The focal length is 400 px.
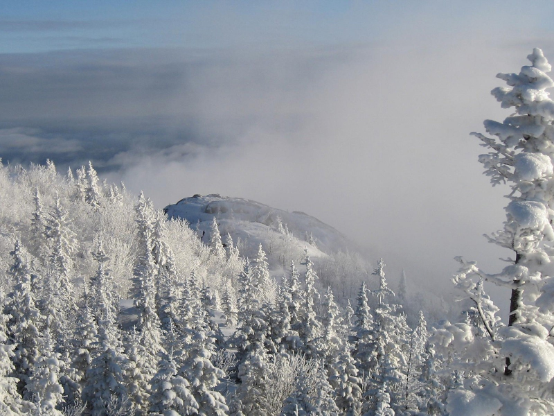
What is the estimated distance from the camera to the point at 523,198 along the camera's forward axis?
29.3ft

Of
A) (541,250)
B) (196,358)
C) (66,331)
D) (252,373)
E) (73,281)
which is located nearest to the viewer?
(541,250)

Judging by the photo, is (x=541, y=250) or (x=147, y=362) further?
(x=147, y=362)

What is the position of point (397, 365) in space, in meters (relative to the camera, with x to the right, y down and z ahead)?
(8.11, 10.59, 27.05)

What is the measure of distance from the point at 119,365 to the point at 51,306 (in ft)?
39.9

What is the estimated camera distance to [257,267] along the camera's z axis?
251 feet

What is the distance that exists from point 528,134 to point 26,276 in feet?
109

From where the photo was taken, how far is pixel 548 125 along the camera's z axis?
29.2 ft

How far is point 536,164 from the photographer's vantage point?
26.7 ft

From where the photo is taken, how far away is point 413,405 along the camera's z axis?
27.3 m

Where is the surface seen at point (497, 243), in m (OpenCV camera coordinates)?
(4.75, 0.77, 8.63)

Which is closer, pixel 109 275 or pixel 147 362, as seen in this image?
pixel 147 362

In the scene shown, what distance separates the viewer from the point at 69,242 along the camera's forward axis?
6806 cm

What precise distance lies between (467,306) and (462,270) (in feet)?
4.66

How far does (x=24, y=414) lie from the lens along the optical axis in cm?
1883

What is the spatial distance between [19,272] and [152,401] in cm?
1821

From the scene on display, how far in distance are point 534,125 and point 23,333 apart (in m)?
32.7

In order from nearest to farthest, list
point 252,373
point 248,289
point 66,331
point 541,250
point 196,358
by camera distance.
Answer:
1. point 541,250
2. point 196,358
3. point 252,373
4. point 66,331
5. point 248,289

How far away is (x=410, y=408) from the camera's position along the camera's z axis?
86.6ft

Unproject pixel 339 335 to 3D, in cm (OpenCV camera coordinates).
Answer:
(632, 1282, 4041)

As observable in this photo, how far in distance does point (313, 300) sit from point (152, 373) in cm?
1912

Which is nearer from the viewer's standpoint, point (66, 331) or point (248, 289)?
point (66, 331)

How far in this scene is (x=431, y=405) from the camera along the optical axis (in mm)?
24047
